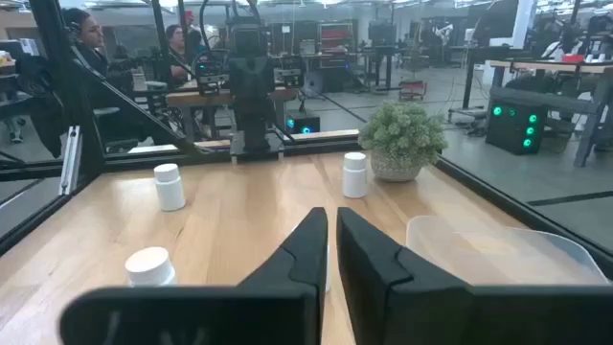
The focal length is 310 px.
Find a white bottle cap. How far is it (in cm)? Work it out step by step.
Pixel: (167, 171)
Endpoints: (154, 172), (178, 172)
Apparent span = 178 - 154 = 24 px
Actual span ~ 3.6 cm
Distance from the camera = focal length * actual span / apparent span = 310 * 3.6 / 24 = 46.5 cm
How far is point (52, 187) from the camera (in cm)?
62.1
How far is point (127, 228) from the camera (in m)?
0.46
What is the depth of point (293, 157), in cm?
74.2
